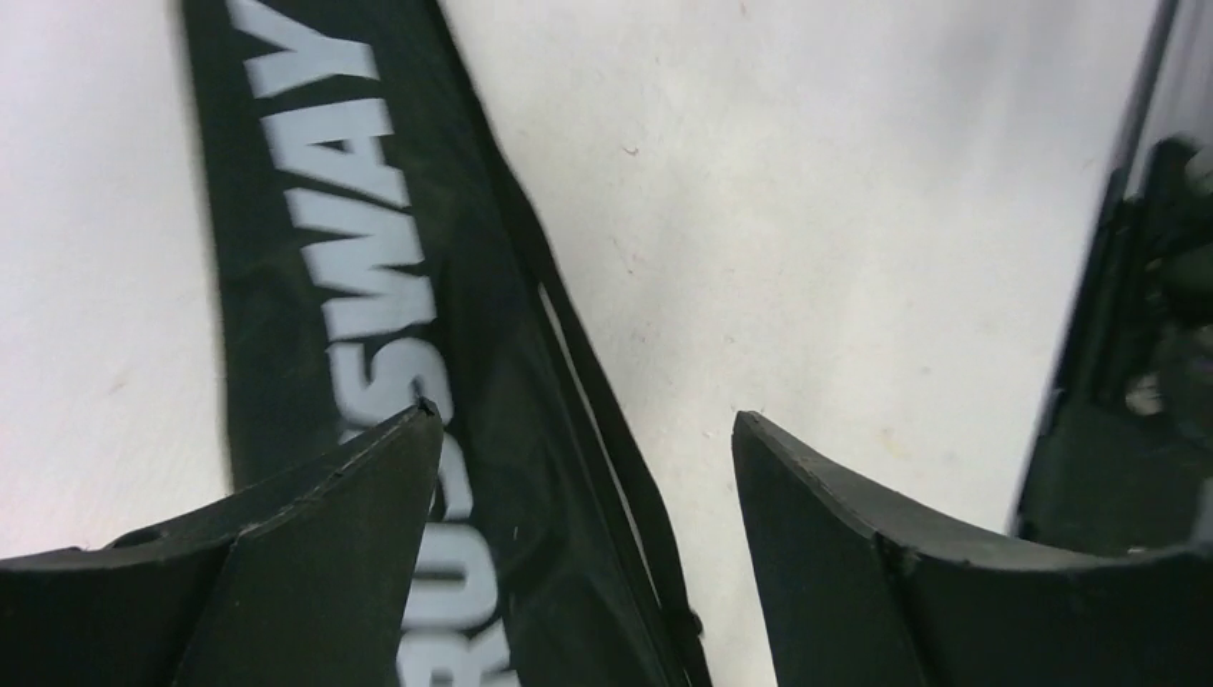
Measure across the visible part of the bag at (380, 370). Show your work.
Actual span ~ 17.2 cm
Endpoints: (229, 438), (564, 289)
Span in pixels = sqrt((564 - 229)**2 + (438 - 289)**2) = 367 px
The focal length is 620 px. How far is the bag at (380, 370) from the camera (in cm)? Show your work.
Distance from the camera = focal length * actual span / span in pixels = 620 * 17.2 / 367 = 29.1 cm
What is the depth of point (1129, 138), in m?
0.421
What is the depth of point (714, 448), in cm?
34.1
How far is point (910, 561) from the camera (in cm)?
6.3
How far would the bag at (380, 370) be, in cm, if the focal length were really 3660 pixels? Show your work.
Distance from the camera = focal length * actual span / span in pixels = 3660 * 17.2 / 367 = 171.5 cm
